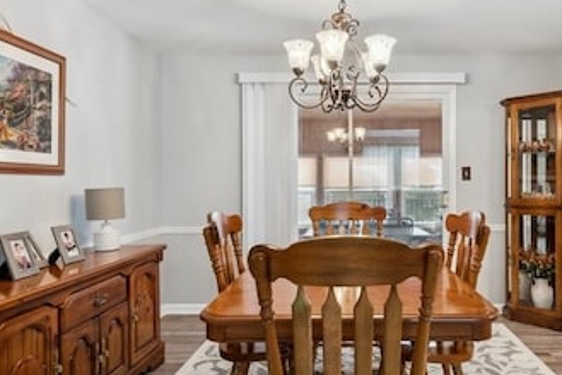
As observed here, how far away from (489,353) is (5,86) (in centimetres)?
342

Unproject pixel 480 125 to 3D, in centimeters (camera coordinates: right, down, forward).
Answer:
(189, -59, 451)

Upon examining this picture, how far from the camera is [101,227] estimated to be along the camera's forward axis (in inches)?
130

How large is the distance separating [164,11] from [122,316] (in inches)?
81.3

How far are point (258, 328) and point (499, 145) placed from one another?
3.60 metres

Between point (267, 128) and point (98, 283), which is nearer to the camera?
point (98, 283)

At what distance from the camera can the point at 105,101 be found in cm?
373

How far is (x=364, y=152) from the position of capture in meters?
4.65

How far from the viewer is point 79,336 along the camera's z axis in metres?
2.47

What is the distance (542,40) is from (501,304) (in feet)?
7.92

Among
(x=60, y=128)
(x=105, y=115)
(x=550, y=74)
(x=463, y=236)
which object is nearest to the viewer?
(x=463, y=236)

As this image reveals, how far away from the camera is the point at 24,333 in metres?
2.08

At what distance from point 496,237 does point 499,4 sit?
224 centimetres

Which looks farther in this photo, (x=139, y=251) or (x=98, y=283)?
(x=139, y=251)

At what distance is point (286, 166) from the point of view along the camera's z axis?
463 cm

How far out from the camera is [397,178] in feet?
15.3

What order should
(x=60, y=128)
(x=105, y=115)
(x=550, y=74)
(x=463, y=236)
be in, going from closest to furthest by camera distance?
(x=463, y=236) → (x=60, y=128) → (x=105, y=115) → (x=550, y=74)

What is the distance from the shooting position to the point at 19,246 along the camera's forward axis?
245 centimetres

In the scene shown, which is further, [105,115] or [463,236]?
[105,115]

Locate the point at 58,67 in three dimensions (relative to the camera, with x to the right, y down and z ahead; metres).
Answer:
(-1.34, -0.74, 3.11)

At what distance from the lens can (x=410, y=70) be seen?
179 inches

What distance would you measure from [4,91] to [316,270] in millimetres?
2130

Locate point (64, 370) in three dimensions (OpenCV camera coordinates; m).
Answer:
(-0.97, 0.83, 2.35)
